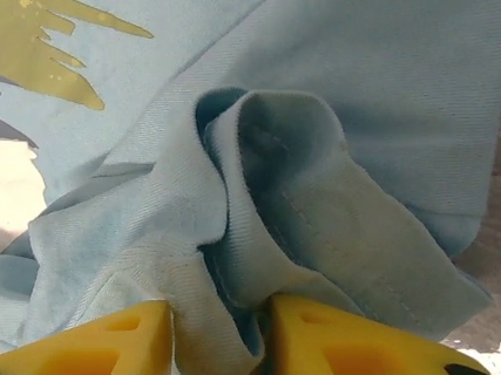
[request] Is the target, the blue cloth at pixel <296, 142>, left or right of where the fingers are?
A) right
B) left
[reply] A
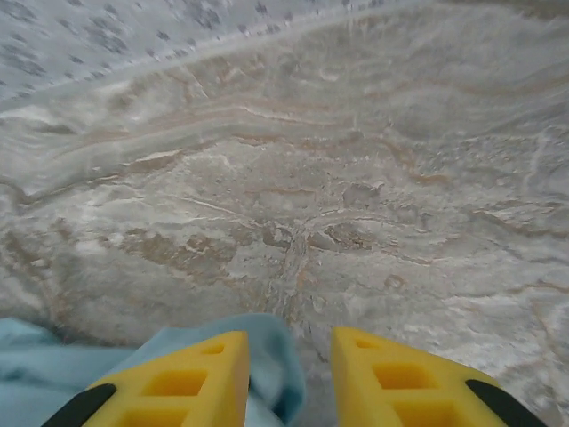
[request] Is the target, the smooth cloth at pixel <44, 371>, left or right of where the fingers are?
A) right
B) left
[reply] B
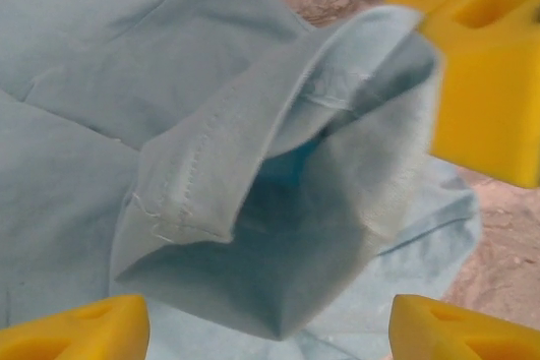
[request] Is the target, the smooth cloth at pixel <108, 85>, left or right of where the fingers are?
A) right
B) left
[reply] B
